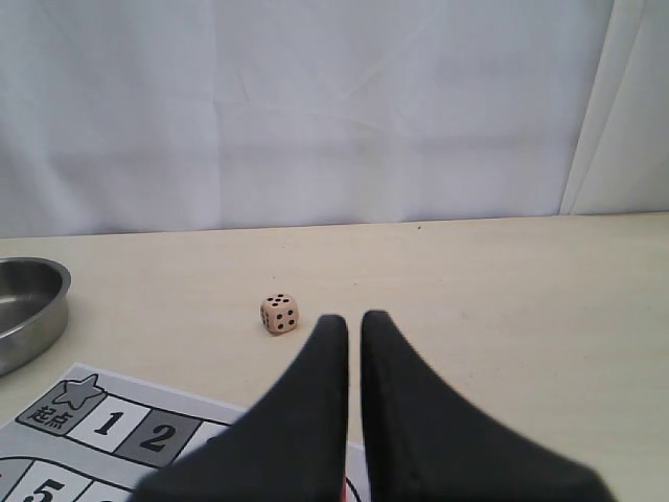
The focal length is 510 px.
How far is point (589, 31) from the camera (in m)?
0.628
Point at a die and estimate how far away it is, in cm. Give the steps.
Position in the image: (279, 312)
Opposite edges: (273, 294), (286, 332)
Size in pixels = sqrt((286 - 273)**2 + (332 - 294)**2) = 40 px
Real size ~ 3.9 cm
Depth = focal length * real size / size in pixels = 510 * 3.9 / 40 = 49.7 cm
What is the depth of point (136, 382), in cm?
44.5
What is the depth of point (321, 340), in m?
0.102
